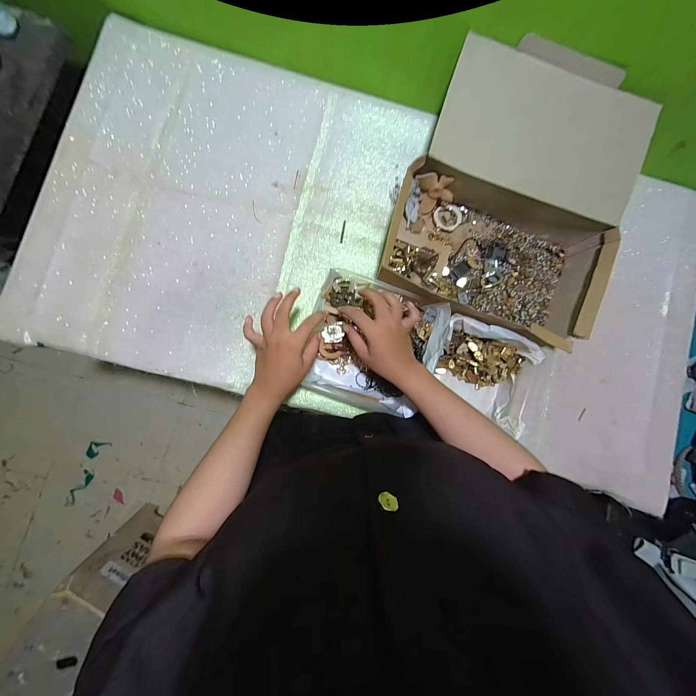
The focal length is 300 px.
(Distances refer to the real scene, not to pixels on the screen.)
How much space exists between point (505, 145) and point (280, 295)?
0.40 metres

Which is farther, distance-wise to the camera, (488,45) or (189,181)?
(189,181)

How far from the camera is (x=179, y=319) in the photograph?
509 millimetres

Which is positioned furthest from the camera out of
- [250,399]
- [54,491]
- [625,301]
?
[54,491]

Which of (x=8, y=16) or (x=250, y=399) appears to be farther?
(x=8, y=16)

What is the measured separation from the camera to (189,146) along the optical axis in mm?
529

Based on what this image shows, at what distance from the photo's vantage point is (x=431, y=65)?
1.673 feet

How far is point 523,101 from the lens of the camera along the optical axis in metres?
0.42

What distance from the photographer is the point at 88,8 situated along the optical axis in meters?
0.51

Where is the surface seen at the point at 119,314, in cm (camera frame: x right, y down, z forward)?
(-38.7, -5.7, 50.1)

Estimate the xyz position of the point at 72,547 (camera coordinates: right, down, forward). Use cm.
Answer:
(-104.3, 75.6, 111.7)

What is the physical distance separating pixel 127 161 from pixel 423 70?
1.776ft

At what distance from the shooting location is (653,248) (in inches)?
21.71

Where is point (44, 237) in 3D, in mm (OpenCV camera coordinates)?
(-502, -183, 489)

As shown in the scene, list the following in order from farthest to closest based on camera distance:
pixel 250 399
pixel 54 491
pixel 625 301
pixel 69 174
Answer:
pixel 54 491 → pixel 625 301 → pixel 69 174 → pixel 250 399

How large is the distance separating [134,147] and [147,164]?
0.03 meters

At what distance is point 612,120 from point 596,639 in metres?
0.61

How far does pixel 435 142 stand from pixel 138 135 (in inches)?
19.93

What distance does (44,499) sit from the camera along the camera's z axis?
112.2cm

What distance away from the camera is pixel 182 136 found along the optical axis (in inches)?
20.75

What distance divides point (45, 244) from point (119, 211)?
12.5 centimetres

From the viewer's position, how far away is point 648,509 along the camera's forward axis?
518mm

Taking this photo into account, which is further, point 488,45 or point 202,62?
point 202,62
